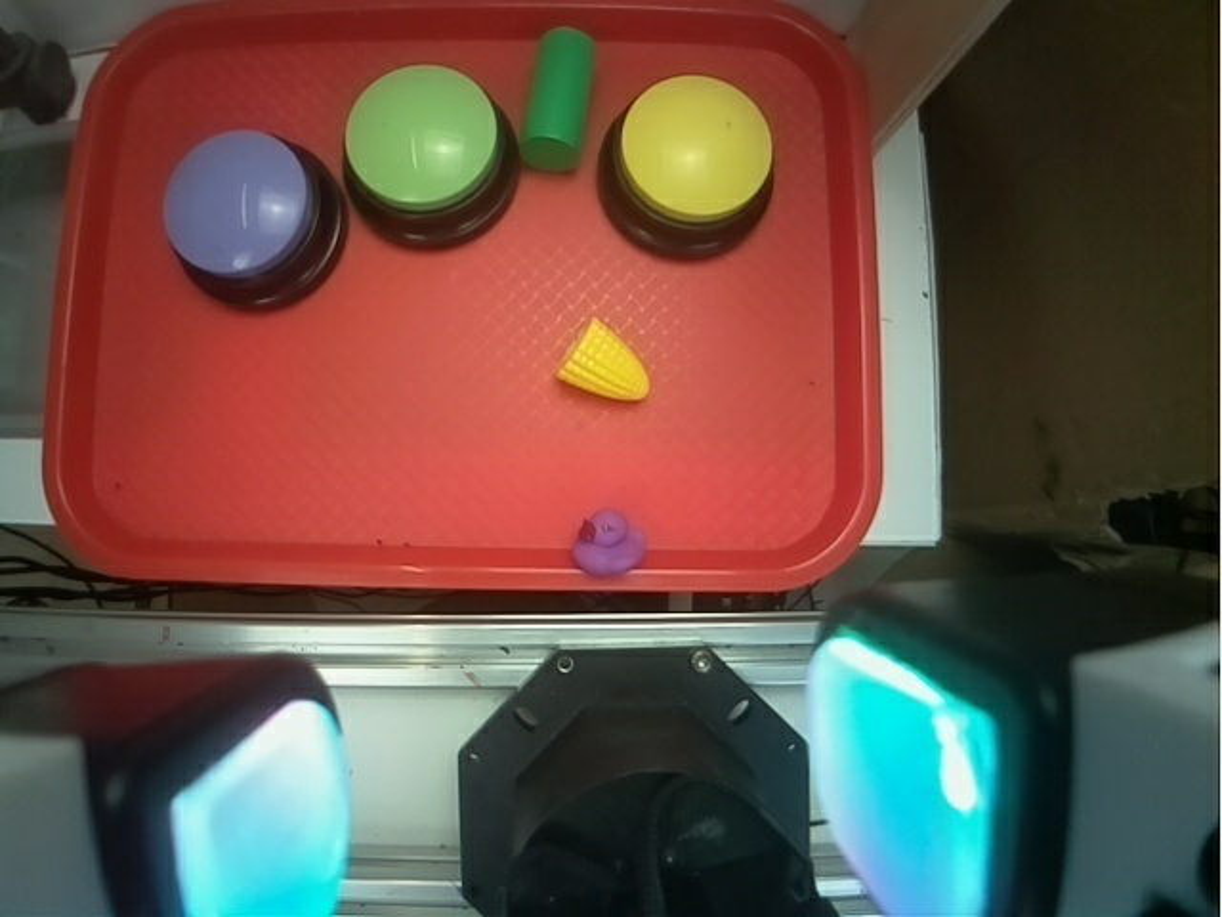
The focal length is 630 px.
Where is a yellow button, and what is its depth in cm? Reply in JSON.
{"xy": [695, 146], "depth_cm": 28.1}
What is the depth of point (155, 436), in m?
0.304
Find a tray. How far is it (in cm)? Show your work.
Location: (289, 459)
Endpoints: (56, 297), (875, 297)
Size in pixels = 875 - 56 = 819 px
Actual size ≈ 41.0 cm
Distance from the camera = focal length × actual size / size in pixels = 630 × 41.0 / 819 = 31.5 cm
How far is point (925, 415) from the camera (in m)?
0.323
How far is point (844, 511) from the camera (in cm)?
30.4
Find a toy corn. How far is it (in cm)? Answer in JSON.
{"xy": [606, 362], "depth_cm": 28.6}
